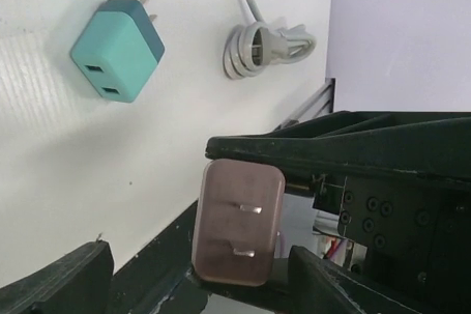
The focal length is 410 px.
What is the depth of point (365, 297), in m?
0.09
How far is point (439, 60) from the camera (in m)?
0.65
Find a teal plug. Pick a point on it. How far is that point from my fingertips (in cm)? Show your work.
Where the fingertips would meet: at (200, 250), depth ≈ 15.0 cm
Teal plug: at (117, 52), depth ≈ 22.3 cm
Ahead = object depth - fingertip depth = 22.3 - 15.0 = 7.3 cm
Right of the fingertips ≈ -4.8 cm
Down from the fingertips ≈ -10.1 cm
Total distance = √(ahead² + right² + down²) = √(7.3² + (-4.8)² + (-10.1)²) = 13.4 cm
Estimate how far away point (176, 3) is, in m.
0.30
